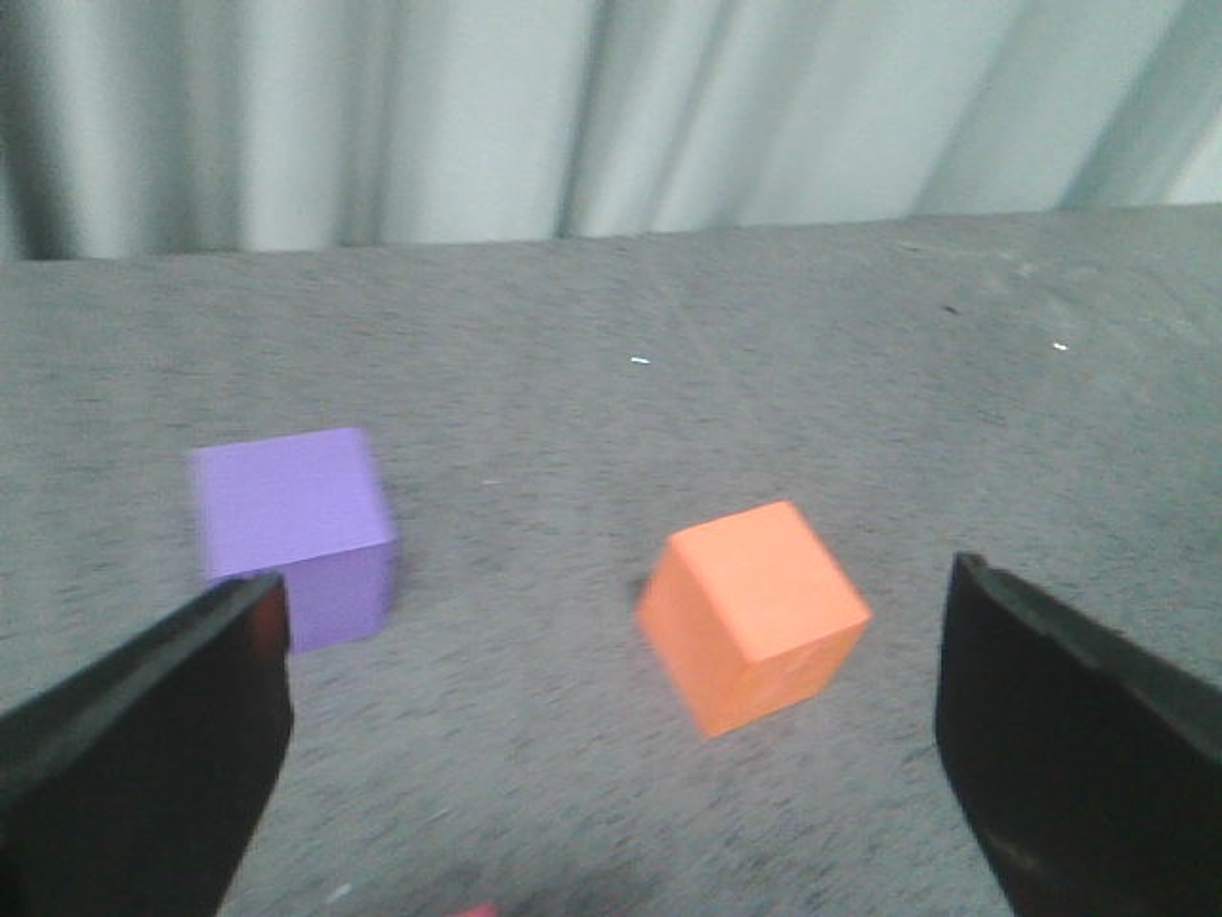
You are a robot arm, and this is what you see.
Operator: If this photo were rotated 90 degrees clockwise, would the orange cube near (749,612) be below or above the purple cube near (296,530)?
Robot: below
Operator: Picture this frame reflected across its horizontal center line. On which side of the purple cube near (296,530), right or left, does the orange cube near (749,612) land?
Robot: right
